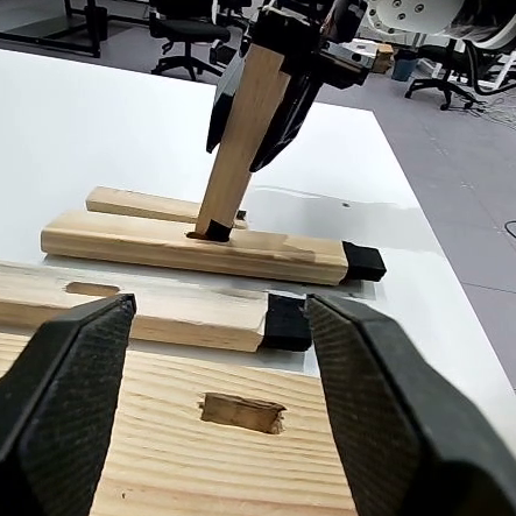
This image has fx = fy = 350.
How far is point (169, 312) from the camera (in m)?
0.20
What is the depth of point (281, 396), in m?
0.17
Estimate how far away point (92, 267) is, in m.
0.25
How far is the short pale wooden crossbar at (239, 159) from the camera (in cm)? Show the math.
Real size ~ 11.6 cm
Edge pixels: (216, 238), (272, 52)
Size in the image = sqrt((272 - 216)**2 + (238 - 52)**2) = 194 px
Distance = focal length * real size / size in the image = 350 * 11.6 / 194 = 20.9 cm
